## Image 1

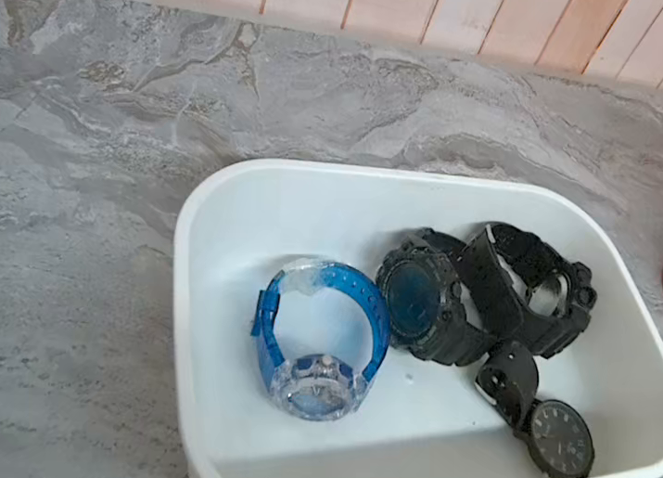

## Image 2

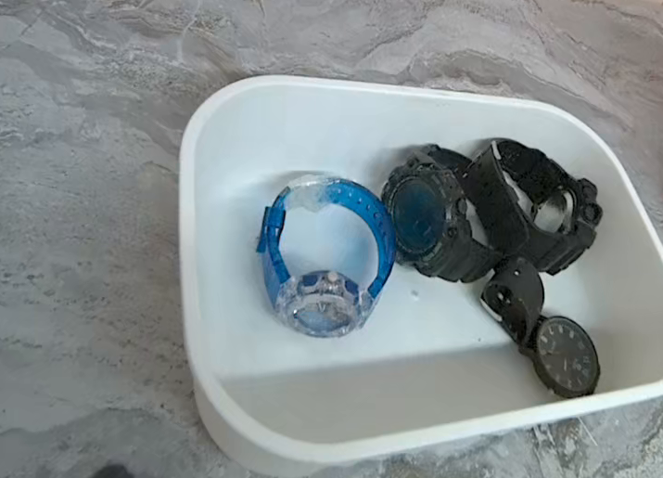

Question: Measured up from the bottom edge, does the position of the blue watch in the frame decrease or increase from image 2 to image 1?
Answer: decrease

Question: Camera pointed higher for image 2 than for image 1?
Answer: no

